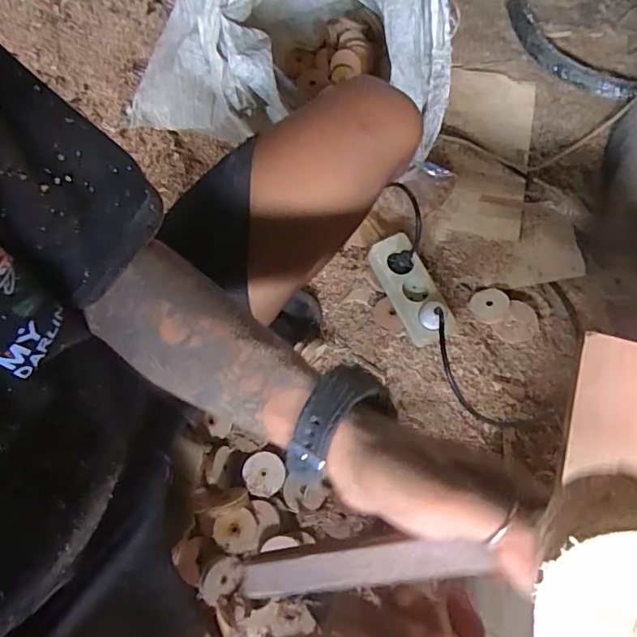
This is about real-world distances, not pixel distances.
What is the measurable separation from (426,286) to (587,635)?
602mm

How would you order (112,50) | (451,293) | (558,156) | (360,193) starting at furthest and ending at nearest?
(112,50) > (558,156) > (451,293) > (360,193)

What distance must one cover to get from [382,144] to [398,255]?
11.11 inches

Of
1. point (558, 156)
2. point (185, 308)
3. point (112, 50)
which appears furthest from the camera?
point (112, 50)

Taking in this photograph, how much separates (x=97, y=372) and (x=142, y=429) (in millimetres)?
77

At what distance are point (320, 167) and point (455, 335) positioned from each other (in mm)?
375

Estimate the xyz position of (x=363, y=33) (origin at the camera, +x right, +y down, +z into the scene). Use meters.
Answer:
(0.080, -0.506, 0.909)

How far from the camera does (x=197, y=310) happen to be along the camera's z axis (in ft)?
1.048

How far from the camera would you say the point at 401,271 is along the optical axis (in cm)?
72.0

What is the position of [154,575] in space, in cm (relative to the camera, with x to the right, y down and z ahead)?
(-14.4, 22.6, 45.1)

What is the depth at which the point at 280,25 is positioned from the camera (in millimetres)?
1009

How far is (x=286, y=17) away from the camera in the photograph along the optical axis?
98.5cm

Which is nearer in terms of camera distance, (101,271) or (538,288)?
(101,271)

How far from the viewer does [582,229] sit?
790mm

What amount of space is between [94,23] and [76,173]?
3.263ft

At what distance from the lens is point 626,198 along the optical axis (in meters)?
0.703

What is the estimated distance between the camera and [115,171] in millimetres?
325

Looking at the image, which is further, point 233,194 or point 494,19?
point 494,19

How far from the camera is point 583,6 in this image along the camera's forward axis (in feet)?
3.302

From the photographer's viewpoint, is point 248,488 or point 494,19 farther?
point 494,19

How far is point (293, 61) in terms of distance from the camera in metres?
0.935

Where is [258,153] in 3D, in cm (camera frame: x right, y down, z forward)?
(-5.3, -14.6, 45.4)
